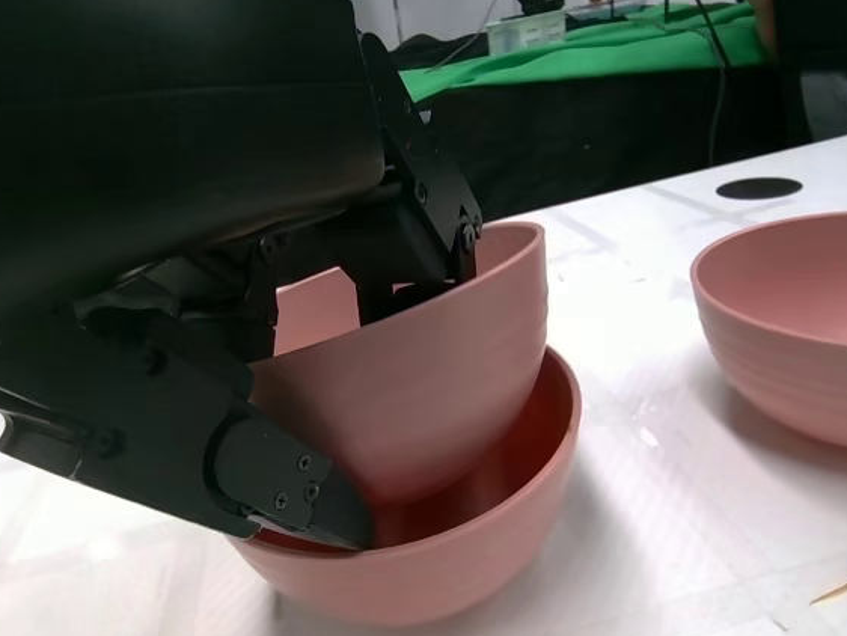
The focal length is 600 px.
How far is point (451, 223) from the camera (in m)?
0.14
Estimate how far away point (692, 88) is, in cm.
74.5
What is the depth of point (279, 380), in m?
0.13
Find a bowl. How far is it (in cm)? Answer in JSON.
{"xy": [455, 544], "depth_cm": 13.9}
